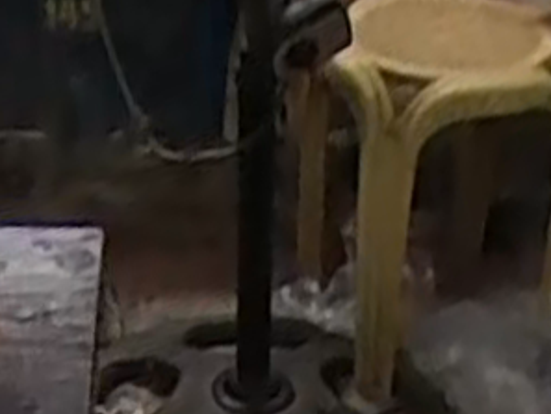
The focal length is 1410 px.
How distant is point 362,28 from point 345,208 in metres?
0.387

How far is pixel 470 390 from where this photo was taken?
1.665 m

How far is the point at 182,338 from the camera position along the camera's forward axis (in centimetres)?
177.8

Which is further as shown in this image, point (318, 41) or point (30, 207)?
point (30, 207)

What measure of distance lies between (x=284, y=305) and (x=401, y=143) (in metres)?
0.302

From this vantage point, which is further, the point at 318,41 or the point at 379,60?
the point at 379,60

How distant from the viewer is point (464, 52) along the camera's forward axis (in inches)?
60.60

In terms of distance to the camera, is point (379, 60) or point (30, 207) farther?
point (30, 207)

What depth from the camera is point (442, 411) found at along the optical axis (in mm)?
1655

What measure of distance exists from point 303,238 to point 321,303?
0.086m

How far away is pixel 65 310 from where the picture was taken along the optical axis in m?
0.683

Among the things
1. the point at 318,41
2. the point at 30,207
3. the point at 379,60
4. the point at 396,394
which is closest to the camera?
the point at 318,41

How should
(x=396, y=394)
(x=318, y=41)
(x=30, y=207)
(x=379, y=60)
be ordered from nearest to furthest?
(x=318, y=41), (x=379, y=60), (x=396, y=394), (x=30, y=207)

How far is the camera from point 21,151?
1.998 m

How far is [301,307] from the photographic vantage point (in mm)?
1762

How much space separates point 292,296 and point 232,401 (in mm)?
205

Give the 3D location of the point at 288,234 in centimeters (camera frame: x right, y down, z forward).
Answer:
(1.5, 3.4, 175.0)

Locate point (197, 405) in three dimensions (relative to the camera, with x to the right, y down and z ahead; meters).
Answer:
(-0.088, 0.223, 1.588)

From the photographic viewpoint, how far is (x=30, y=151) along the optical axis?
200.8 centimetres

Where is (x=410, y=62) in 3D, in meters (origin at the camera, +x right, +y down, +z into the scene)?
(0.145, -0.157, 1.542)

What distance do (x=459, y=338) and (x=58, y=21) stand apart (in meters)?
0.700

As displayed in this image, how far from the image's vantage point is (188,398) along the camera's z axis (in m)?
1.596

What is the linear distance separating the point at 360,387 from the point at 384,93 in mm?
368
